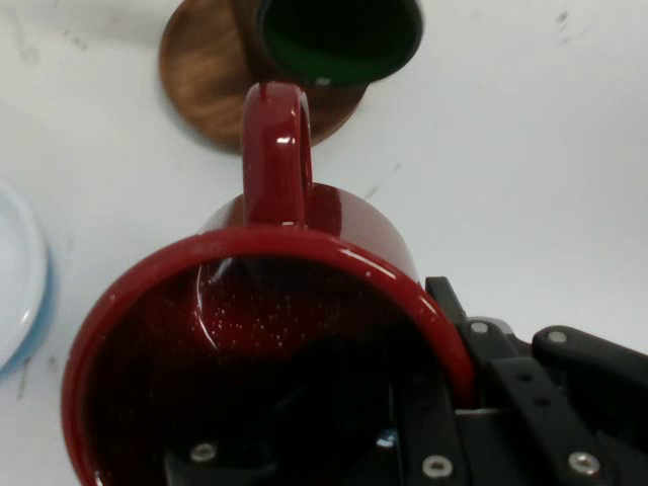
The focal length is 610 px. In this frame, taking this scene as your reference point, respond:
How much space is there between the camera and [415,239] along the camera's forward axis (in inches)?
15.60

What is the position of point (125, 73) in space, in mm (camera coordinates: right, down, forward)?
(-142, -120, 438)

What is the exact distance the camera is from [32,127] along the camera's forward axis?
428 mm

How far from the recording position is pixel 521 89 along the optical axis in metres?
0.423

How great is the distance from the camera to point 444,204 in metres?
0.402

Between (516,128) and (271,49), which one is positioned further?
(516,128)

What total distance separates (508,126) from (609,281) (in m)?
0.120

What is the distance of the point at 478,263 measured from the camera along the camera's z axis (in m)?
0.391

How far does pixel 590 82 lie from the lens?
42.3 cm

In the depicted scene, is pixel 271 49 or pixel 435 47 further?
pixel 435 47

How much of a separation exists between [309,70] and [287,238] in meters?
0.220

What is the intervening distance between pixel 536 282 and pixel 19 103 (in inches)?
14.57

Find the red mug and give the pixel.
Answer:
[295,303]

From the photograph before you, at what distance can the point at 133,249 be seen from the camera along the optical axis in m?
0.401

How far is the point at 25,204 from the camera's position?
0.344 metres

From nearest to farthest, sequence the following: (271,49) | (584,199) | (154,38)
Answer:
(271,49) → (584,199) → (154,38)

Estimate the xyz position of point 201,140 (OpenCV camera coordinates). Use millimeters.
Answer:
(-84, -70, 421)

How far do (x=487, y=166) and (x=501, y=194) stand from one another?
0.071ft
